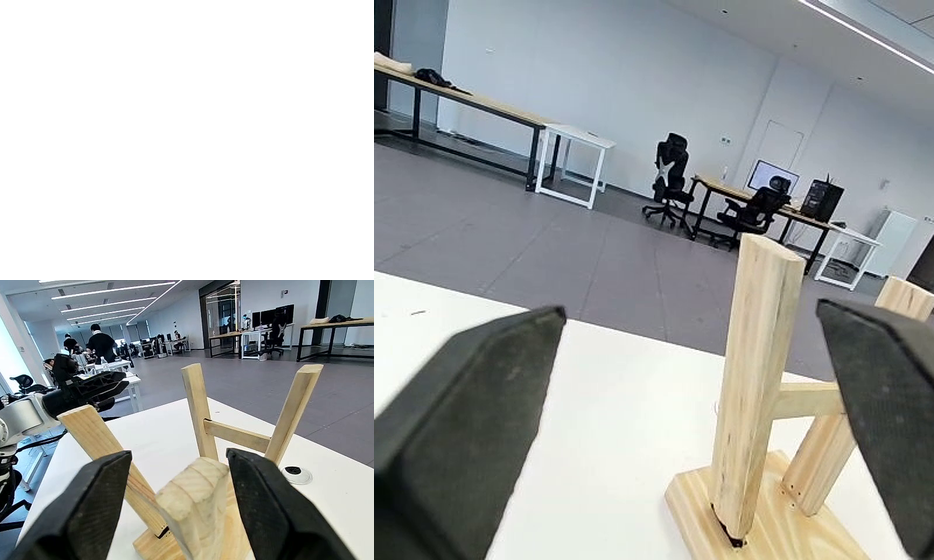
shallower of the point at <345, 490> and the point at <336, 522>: The point at <336, 522>
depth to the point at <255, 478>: 6.9 cm
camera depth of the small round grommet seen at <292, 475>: 34.1 cm
